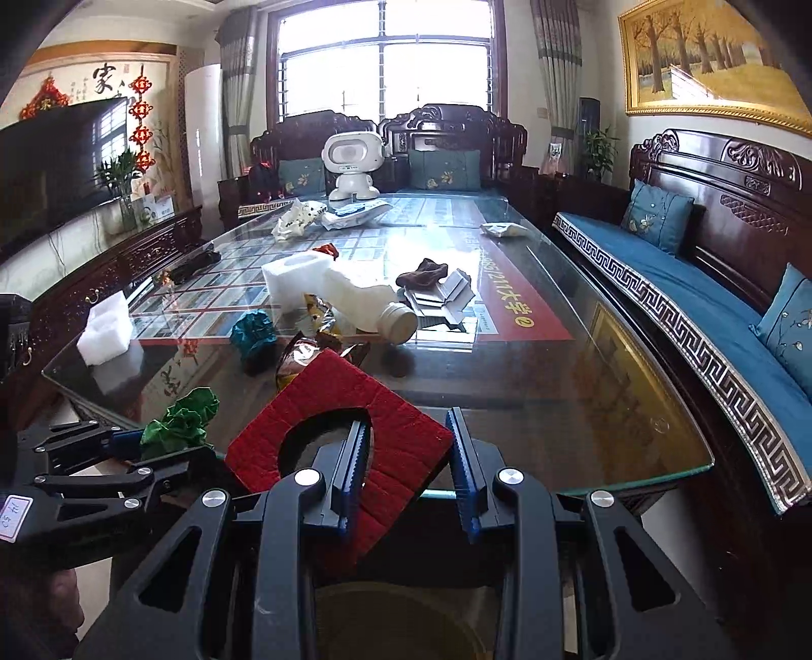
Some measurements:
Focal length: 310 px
What translation vector, in millimeters, points from the camera to the white plastic bottle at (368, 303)? Axes: x right, y forward, z up.
(-38, 323, 38)
